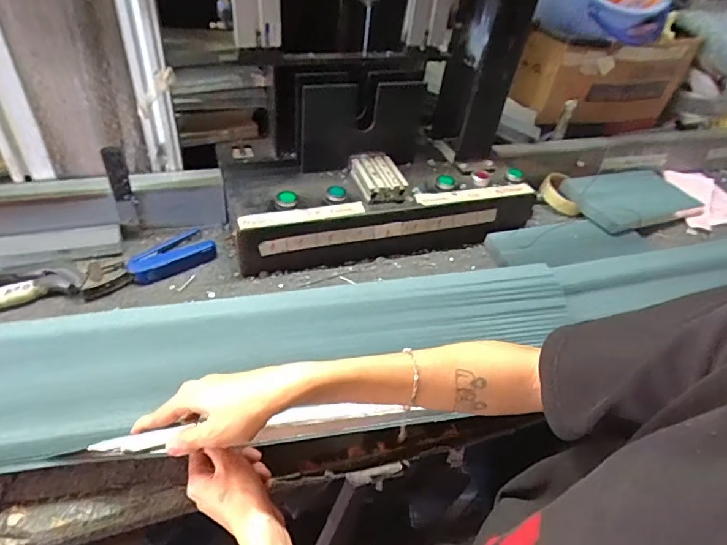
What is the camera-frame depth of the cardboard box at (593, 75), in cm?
90.8
